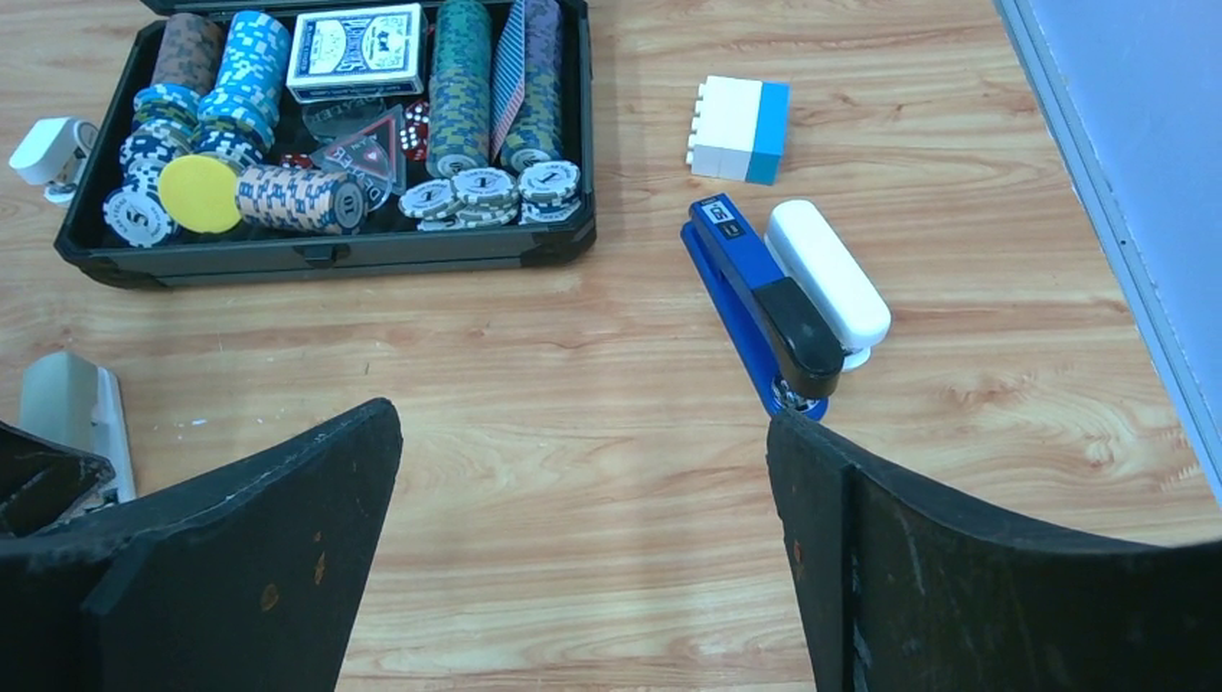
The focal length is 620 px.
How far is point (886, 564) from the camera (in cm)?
8.5
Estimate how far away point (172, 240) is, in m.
0.41
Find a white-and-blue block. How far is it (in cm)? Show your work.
Location: (739, 123)
Edge pixels: (731, 178), (745, 80)
Span in the image = √((745 - 731)² + (178 - 80)²) = 99 px
Physical span ≈ 6.9 cm
Distance = focal length × physical span / span in the image = 620 × 6.9 / 99 = 43.2 cm
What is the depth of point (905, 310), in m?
0.39
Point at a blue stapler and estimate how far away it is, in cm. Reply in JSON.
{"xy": [783, 338], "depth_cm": 32.2}
